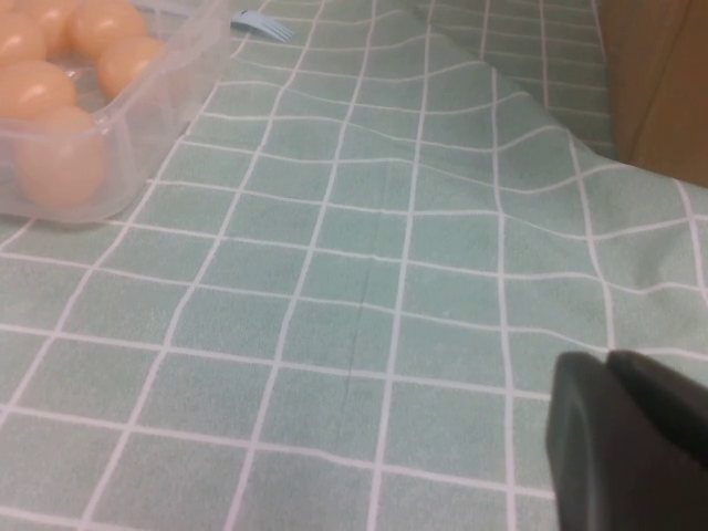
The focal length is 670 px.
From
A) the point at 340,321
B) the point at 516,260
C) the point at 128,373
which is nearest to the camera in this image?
the point at 128,373

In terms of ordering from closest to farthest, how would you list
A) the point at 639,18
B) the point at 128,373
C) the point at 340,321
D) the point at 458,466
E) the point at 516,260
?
1. the point at 458,466
2. the point at 128,373
3. the point at 340,321
4. the point at 516,260
5. the point at 639,18

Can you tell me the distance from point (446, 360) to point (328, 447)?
2.52 inches

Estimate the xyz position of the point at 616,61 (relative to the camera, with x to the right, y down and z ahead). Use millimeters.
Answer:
(183, -143, 454)

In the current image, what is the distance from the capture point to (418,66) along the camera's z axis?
1.518 ft

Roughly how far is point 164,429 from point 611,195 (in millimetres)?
249

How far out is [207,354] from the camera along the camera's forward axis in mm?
276

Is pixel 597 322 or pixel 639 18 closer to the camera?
pixel 597 322

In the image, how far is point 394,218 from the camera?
34.5 cm

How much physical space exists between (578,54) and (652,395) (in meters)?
0.468

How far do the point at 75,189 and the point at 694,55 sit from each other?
299 mm

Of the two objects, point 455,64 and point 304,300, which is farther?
point 455,64

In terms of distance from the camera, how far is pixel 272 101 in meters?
0.428

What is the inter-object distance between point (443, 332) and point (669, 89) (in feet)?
0.572

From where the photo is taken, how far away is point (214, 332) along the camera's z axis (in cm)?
28.5

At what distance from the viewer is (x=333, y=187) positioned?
365 mm

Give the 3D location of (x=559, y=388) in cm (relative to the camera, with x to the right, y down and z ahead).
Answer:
(3.7, 2.0, 11.6)

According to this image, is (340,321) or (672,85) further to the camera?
(672,85)

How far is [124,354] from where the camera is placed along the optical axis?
27.5 centimetres

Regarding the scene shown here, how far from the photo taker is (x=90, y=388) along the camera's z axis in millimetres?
263

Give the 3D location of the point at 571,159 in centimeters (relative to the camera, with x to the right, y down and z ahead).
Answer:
(12.5, -6.3, 37.1)

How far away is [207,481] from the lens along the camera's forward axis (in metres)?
0.234

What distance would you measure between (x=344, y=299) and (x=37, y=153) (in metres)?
0.149
